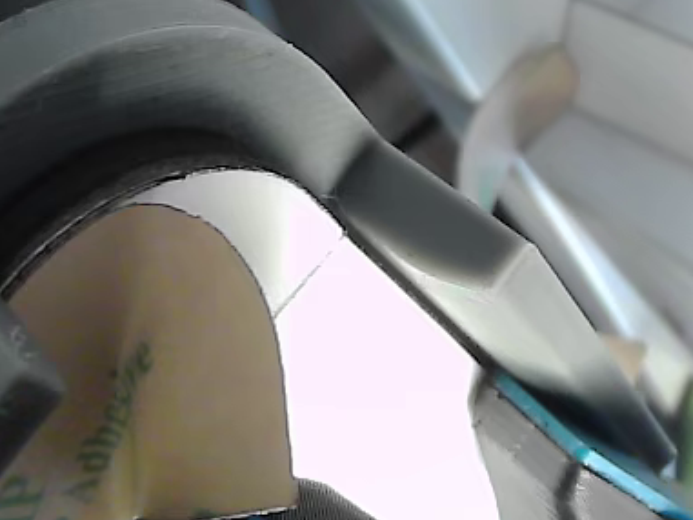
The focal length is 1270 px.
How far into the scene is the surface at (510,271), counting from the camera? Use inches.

Close to 4.9 inches.

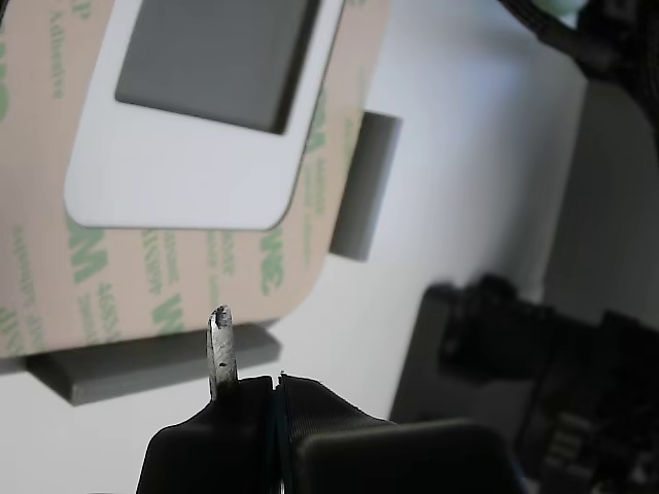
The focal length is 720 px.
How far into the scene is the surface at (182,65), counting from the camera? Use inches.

Close to 7.1 inches.

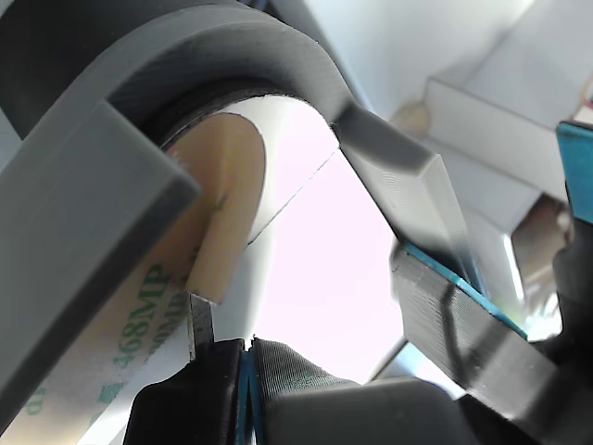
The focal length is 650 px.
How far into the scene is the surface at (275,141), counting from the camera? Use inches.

Close to 4.2 inches.

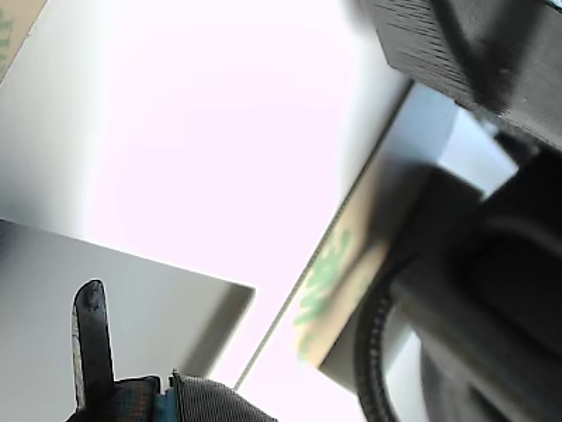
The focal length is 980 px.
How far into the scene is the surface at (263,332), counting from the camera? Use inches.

Close to 7.9 inches.

